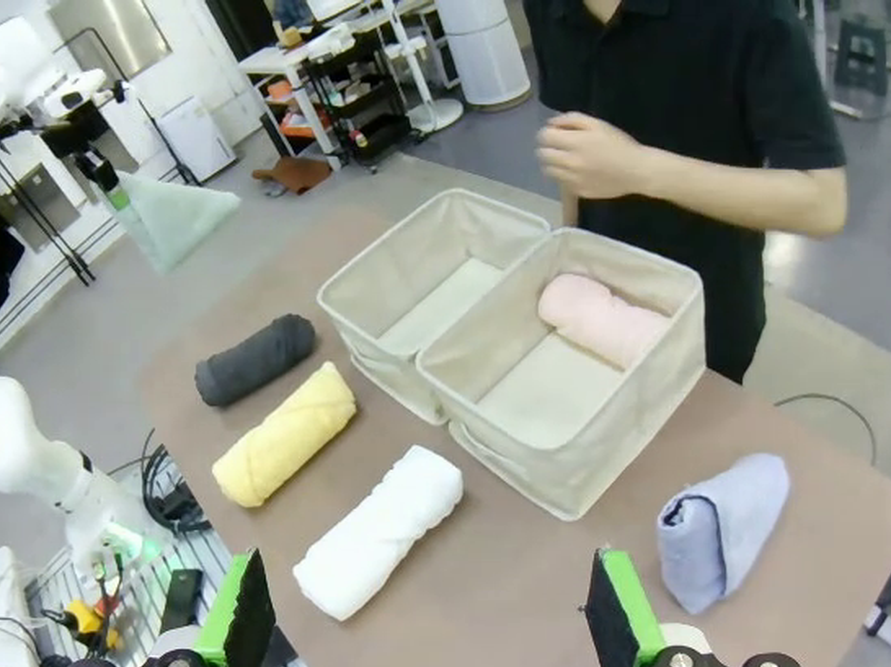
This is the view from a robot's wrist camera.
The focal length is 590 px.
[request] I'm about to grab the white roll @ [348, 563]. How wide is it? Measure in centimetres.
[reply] 7.5
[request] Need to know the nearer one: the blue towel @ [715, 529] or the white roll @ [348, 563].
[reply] blue towel
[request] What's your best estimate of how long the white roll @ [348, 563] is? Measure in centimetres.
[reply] 21.3
